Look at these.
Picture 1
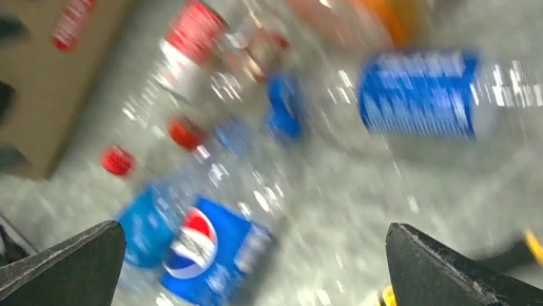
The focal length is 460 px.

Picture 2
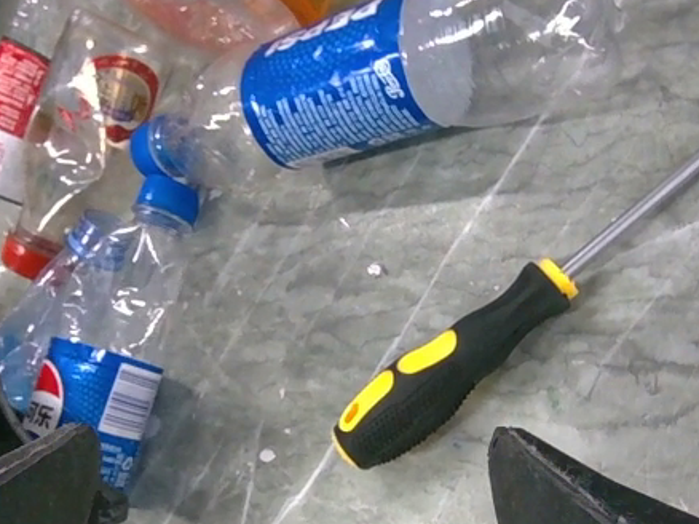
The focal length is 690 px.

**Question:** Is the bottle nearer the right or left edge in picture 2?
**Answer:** right

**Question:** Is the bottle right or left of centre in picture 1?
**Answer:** right

